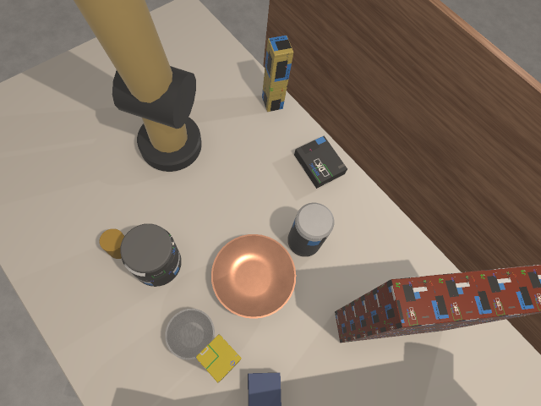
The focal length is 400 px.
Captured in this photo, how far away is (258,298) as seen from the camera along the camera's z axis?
28.64 inches

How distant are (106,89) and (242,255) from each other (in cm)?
48.8

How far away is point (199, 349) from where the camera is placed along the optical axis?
0.678 metres

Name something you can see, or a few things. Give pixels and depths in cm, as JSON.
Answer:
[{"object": "can", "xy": [310, 229], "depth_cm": 66.2}, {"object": "bowl", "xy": [254, 276], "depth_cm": 74.2}, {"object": "cylinder", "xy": [112, 242], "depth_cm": 69.5}]

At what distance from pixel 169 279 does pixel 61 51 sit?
1571 mm

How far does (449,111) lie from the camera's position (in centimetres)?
94.7

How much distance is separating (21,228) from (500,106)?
3.244ft

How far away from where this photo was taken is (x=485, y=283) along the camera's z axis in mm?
478

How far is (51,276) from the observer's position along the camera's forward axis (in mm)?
715

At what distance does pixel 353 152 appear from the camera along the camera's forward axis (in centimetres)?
137.7

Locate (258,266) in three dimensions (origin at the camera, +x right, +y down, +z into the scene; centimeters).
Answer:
(-2.3, 12.1, 75.0)

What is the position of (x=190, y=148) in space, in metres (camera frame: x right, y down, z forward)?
(-0.162, -0.110, 0.801)

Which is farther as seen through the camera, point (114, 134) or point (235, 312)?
point (114, 134)

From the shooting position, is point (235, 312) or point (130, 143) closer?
point (235, 312)

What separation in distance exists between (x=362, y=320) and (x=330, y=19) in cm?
84.6

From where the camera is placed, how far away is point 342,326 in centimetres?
68.7

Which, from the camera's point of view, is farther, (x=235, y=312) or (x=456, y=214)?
(x=456, y=214)

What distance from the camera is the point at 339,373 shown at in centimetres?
69.3
